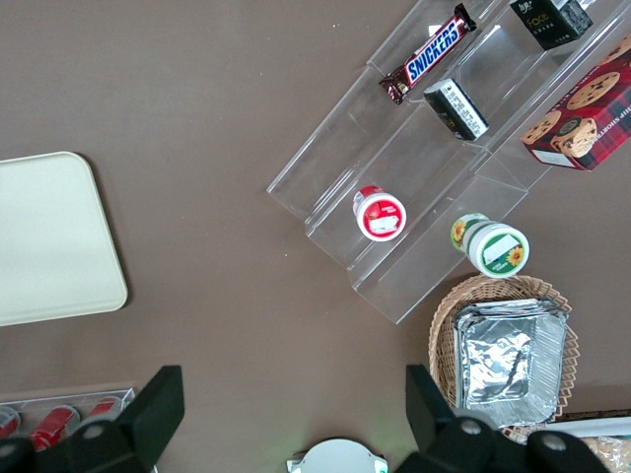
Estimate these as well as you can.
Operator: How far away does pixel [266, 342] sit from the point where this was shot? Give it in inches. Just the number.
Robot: 25.9
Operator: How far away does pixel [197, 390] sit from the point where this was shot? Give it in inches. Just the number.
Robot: 26.9
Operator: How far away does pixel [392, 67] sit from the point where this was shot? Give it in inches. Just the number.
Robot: 21.0
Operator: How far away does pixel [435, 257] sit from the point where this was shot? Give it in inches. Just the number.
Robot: 21.5
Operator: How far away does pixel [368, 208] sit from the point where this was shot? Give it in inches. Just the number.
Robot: 16.0
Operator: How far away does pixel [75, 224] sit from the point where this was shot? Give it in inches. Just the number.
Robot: 23.1
